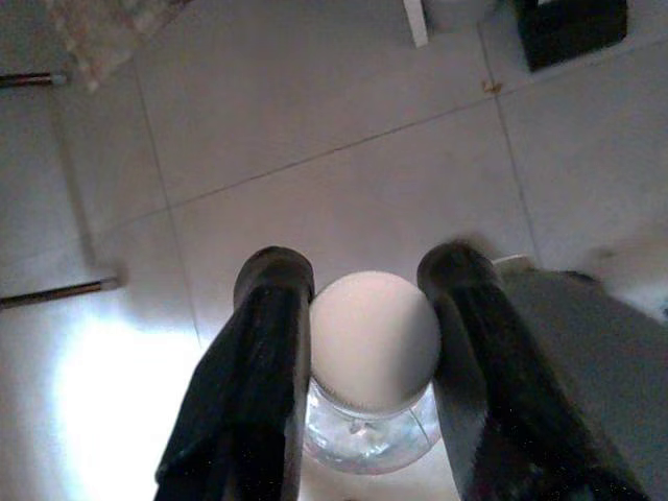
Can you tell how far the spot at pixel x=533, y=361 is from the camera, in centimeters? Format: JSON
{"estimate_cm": 6}

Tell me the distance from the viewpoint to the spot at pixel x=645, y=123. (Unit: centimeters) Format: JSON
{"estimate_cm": 52}

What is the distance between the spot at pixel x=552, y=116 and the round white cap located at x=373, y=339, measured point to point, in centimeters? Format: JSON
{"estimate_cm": 58}

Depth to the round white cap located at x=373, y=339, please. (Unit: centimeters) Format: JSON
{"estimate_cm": 8}

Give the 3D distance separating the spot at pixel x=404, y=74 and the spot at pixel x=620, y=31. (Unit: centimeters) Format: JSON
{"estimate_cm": 27}

